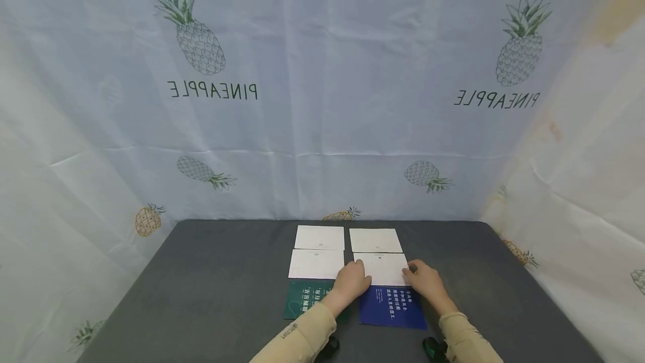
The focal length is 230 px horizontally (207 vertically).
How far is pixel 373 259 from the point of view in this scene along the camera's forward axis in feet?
2.05

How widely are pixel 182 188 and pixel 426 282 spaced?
681 mm

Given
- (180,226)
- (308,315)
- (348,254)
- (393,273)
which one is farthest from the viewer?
(180,226)

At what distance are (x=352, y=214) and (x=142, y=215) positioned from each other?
0.65 metres

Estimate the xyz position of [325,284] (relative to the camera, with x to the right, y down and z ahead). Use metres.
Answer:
(0.006, 0.281, 0.571)

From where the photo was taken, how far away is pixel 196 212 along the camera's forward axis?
0.73 meters

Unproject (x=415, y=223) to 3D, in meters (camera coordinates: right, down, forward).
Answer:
(0.306, 0.154, 0.766)

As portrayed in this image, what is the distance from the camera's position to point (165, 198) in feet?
2.27

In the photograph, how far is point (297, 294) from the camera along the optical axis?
54.5 cm

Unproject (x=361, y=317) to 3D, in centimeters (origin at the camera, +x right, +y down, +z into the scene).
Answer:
(8.3, 33.1, 50.7)

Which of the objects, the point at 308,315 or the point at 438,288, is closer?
the point at 308,315

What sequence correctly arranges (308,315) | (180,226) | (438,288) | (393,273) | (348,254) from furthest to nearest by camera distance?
(180,226)
(348,254)
(393,273)
(438,288)
(308,315)

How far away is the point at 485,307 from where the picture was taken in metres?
0.52

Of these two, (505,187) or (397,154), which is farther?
(505,187)

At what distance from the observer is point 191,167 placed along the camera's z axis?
24.31 inches

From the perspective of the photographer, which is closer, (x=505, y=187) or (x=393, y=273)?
(x=393, y=273)

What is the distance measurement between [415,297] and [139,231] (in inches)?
31.70

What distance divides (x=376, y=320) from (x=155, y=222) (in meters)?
0.73

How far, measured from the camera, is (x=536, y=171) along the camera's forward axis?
1.840 feet

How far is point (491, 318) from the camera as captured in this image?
1.629ft

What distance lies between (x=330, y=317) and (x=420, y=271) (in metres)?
0.24

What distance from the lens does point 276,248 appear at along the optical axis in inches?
25.19

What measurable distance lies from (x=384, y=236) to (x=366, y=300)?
22.8 centimetres
